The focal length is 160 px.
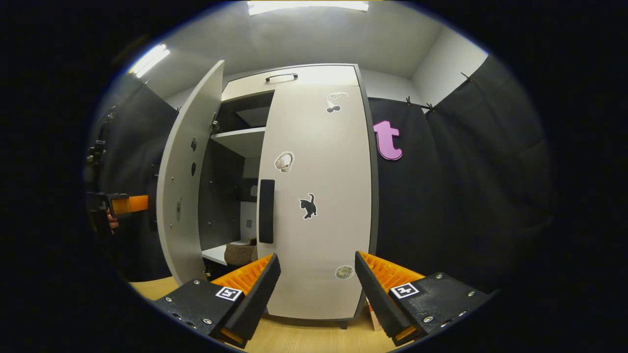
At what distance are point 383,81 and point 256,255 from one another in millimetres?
2135

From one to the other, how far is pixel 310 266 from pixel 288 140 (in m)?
0.34

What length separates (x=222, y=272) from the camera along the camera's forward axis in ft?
1.46

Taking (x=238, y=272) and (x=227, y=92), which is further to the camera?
(x=227, y=92)

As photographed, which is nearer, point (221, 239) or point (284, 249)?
point (284, 249)

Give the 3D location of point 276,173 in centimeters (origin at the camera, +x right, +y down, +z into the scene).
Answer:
(-8.7, -1.8, 34.8)

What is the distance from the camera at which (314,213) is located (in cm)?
32.6

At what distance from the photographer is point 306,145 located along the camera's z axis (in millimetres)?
356

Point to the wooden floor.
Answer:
(314, 338)

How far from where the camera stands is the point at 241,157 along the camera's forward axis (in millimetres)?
671

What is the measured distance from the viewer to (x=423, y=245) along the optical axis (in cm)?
63.4

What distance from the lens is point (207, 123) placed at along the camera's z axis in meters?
0.38

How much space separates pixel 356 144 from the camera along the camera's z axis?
0.35 meters

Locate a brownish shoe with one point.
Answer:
(240, 253)

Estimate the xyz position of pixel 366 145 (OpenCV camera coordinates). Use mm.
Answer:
(121, -94, 350)

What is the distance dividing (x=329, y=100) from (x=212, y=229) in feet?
2.02

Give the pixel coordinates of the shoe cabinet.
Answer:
(294, 79)

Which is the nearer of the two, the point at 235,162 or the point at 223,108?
the point at 223,108

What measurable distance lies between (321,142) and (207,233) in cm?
50.2

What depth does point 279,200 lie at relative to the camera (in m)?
0.34
